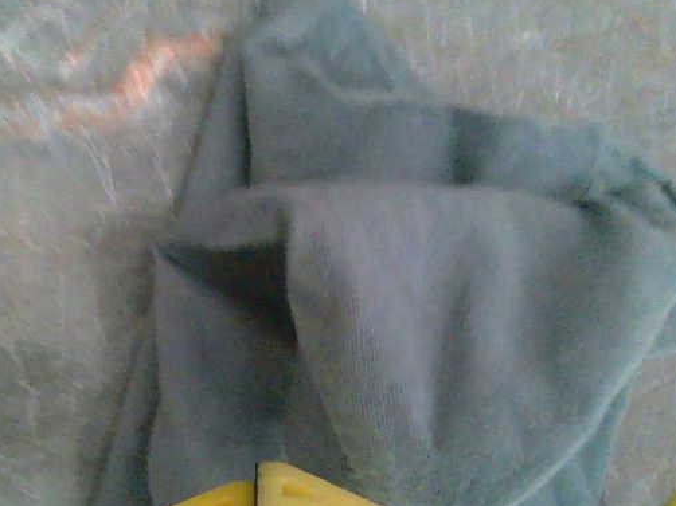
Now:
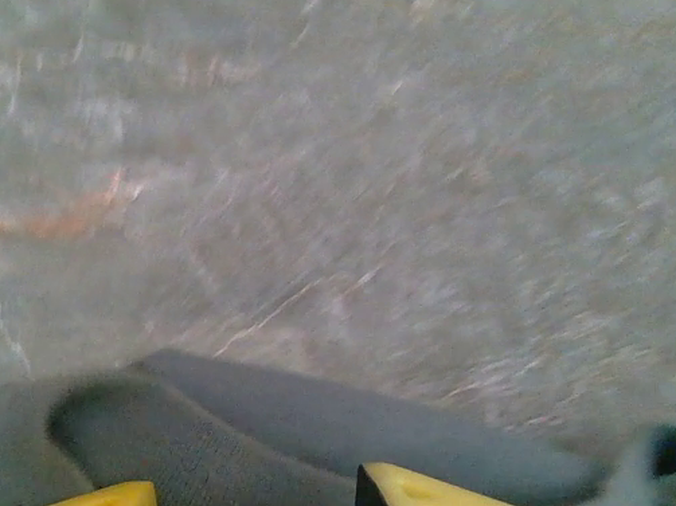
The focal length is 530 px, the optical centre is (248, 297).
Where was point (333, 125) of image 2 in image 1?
[481, 53]
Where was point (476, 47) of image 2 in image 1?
[580, 24]
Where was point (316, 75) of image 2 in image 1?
[481, 10]
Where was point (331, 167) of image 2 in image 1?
[471, 84]
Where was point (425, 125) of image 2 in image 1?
[532, 75]
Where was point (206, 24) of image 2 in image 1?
out of view
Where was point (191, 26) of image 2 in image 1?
out of view
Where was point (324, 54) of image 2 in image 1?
out of view
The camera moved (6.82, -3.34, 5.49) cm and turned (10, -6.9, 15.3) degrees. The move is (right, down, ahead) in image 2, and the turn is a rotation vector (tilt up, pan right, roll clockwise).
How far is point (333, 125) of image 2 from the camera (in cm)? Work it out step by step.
Same point in image 1: (481, 53)
Lens distortion: small
With the camera's turn undone = (481, 53) rotated by (-10, 6.9, -15.3) degrees = (479, 89)
Disparity in x = 479 - 333 = 146 px
Pixels from centre = 479 - 248 = 231 px
Depth = (focal length · move right - pixels from centre · move ahead) / disparity = (530 · 6.82 - 231 · 5.49) / 146 = (3614.6 - 1268.19) / 146 = 2346.41 / 146 = 16.1 cm
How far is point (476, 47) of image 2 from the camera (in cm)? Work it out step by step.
Same point in image 1: (580, 24)
Lens distortion: small
With the camera's turn undone = (580, 24) rotated by (-10, 6.9, -15.3) degrees = (567, 33)
Disparity in x = 567 - 476 = 91 px
Pixels from centre = 567 - 248 = 319 px
Depth = (focal length · move right - pixels from centre · move ahead) / disparity = (530 · 6.82 - 319 · 5.49) / 91 = (3614.6 - 1751.31) / 91 = 1863.29 / 91 = 20.5 cm
